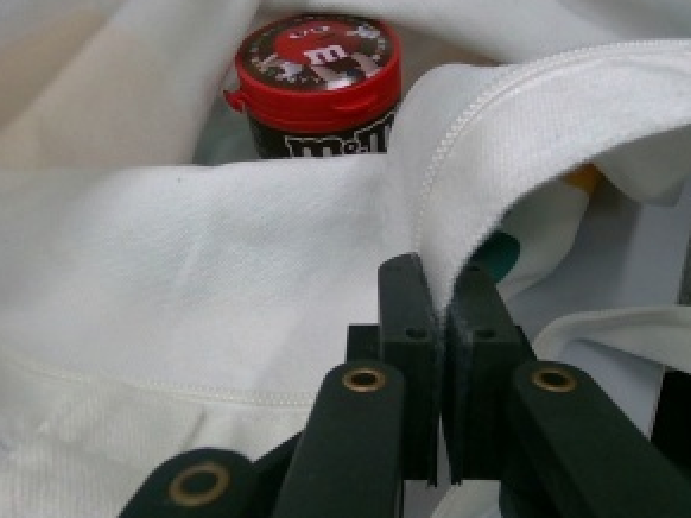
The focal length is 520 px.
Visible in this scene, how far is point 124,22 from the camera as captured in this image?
21.9 centimetres

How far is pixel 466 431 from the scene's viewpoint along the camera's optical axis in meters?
0.077

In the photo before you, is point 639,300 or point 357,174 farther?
point 639,300

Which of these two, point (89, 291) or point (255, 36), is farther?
point (255, 36)

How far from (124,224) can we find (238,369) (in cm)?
5.5

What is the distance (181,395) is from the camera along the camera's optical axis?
0.135m

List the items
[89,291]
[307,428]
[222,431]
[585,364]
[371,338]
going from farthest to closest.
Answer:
[585,364]
[89,291]
[222,431]
[371,338]
[307,428]

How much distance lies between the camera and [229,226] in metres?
0.155

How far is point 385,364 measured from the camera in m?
0.074

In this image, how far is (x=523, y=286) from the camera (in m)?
0.205

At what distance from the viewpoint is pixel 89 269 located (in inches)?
6.03

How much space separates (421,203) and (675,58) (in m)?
0.053

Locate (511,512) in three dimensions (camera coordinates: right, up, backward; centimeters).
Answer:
(2.4, -3.6, -7.1)

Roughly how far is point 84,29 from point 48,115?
40mm

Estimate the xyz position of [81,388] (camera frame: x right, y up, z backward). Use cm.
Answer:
(-6.6, -3.3, -13.3)

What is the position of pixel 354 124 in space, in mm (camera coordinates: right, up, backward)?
(4, 49, -190)

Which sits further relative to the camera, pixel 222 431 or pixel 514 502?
pixel 222 431

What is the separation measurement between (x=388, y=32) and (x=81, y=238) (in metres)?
0.136

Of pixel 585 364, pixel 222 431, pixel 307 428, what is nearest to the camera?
pixel 307 428

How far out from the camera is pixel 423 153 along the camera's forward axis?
112 millimetres

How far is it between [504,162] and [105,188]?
4.86 inches

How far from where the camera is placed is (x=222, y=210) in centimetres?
15.6

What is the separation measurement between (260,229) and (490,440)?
9.9cm
